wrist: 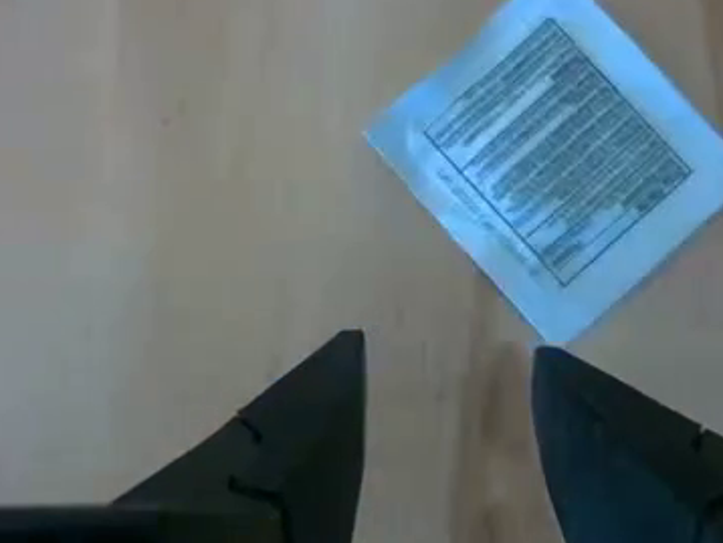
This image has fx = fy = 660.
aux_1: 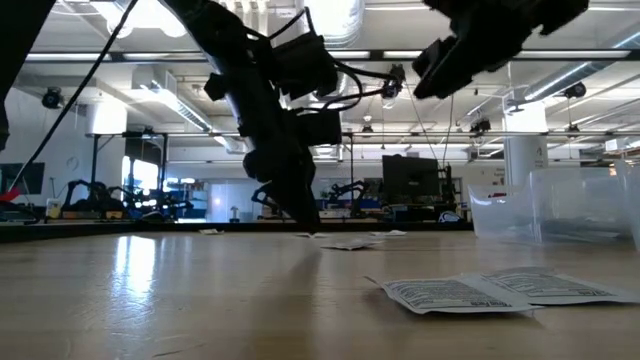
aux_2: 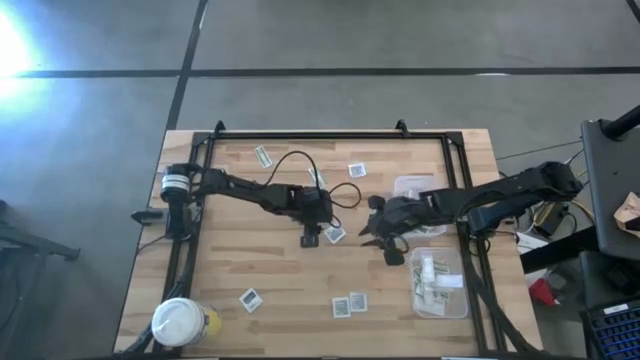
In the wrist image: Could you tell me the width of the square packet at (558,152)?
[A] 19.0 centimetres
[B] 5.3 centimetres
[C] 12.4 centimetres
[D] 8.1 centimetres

[B]

